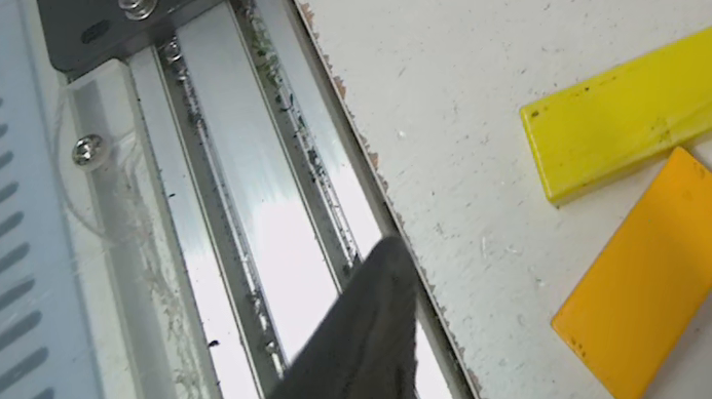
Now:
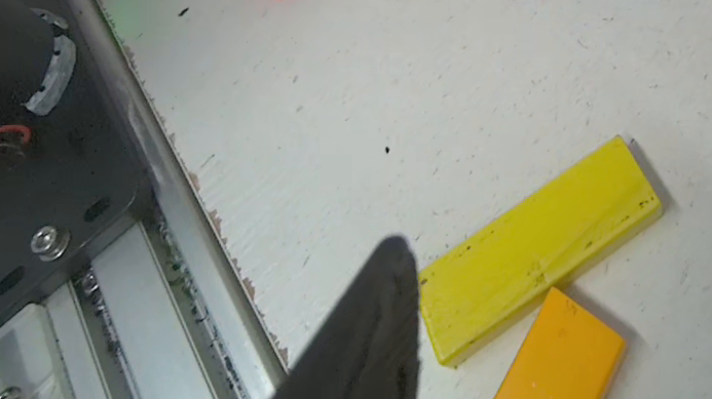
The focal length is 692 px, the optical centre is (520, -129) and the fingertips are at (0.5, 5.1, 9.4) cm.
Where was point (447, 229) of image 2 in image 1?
[557, 68]
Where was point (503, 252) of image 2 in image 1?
[625, 101]
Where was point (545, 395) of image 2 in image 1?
[660, 256]
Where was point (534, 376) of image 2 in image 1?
[650, 235]
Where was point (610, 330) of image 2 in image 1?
out of view
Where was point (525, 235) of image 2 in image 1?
[650, 88]
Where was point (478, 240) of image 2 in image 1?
[597, 83]
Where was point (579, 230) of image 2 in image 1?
out of view
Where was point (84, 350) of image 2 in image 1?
[166, 114]
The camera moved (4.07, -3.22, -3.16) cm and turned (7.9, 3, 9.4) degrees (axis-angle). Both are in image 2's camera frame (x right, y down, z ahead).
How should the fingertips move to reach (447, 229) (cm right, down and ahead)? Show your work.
In image 1: (557, 68)
Lens distortion: small
With the camera's turn undone = (557, 68) rotated by (-7.9, -3, -9.4) degrees = (563, 169)
Disparity in x = 563 - 447 = 116 px
Pixels from centre = 563 - 520 = 43 px
Depth = (focal length * move right - pixels from centre * move ahead) / disparity = (692 * 4.07 - 43 * (-3.16)) / 116 = (2816.44 - (-135.88)) / 116 = 2952.32 / 116 = 25.5 cm
Right of the camera: about -2.7 cm
Down from the camera: about 12.3 cm
Offset = (right, down, depth) - fingertips = (-2.7, 12.3, 25.5) - (0.5, 5.1, 9.4) = (-3.2, 7.2, 16.1) cm
Is that point where the fingertips would close? no
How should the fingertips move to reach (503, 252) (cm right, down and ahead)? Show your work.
In image 1: (625, 101)
Lens distortion: small
With the camera's turn undone = (625, 101) rotated by (-7.9, -3, -9.4) degrees = (639, 191)
Disparity in x = 639 - 503 = 136 px
Pixels from centre = 639 - 520 = 119 px
Depth = (focal length * move right - pixels from centre * move ahead) / disparity = (692 * 4.07 - 119 * (-3.16)) / 136 = (2816.44 - (-376.04)) / 136 = 3192.48 / 136 = 23.5 cm
Right of the camera: about -0.6 cm
Down from the camera: about 12.1 cm
Offset = (right, down, depth) - fingertips = (-0.6, 12.1, 23.5) - (0.5, 5.1, 9.4) = (-1.1, 7.0, 14.1) cm
Is that point where the fingertips would close? no
